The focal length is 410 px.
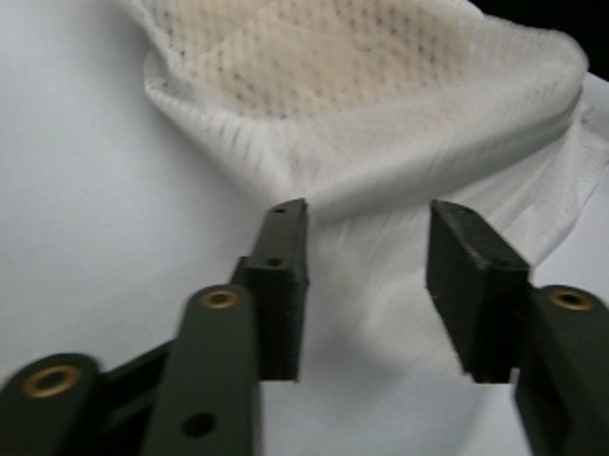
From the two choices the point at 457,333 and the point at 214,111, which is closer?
the point at 457,333

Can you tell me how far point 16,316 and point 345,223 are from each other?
0.389 ft

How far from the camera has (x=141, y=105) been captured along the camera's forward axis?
206 mm

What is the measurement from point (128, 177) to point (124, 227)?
2.7 cm

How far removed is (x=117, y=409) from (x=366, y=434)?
0.274 feet

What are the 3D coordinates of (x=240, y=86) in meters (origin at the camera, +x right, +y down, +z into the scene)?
(-0.031, -0.069, 0.202)

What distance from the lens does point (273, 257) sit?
81 millimetres

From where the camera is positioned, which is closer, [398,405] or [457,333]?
[457,333]

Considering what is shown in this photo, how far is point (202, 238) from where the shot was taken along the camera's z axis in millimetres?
161

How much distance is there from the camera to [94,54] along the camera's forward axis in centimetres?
22.5

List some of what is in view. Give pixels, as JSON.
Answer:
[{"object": "mesh bag", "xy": [372, 114]}]

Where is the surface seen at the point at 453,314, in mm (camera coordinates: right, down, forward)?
(33, 19, 89)

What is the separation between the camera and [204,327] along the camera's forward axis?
66mm

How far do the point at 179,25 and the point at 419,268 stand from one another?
0.154m

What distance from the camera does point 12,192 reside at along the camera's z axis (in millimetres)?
156

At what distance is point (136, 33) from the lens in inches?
9.78

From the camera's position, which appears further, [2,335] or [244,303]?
[2,335]

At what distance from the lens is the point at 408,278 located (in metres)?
0.167
